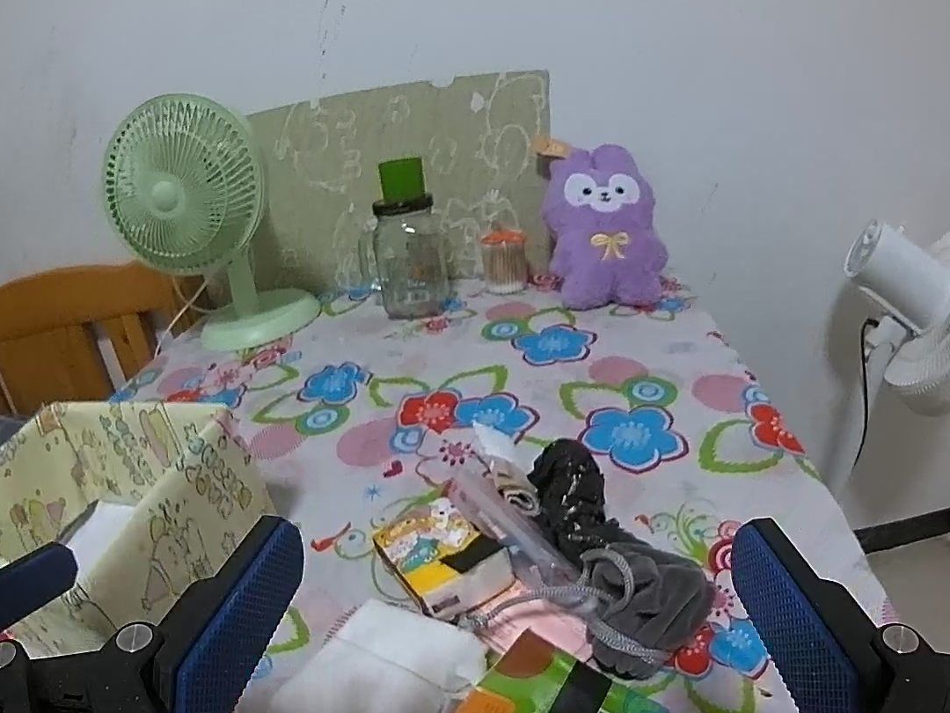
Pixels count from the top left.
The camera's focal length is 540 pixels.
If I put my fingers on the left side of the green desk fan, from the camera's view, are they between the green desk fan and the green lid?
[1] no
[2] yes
[1] no

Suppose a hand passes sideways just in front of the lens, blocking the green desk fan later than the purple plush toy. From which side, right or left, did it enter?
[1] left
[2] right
[2] right

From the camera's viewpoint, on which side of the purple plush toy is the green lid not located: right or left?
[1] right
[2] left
[1] right

